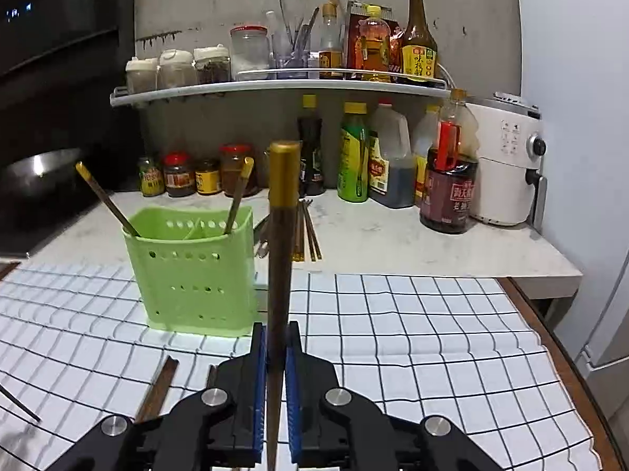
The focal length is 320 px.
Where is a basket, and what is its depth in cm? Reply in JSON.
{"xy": [195, 275], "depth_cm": 33.7}
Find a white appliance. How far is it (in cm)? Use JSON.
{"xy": [512, 147], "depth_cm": 52.5}
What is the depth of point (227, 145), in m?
0.759
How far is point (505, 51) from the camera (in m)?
0.584
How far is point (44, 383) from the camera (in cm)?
28.4
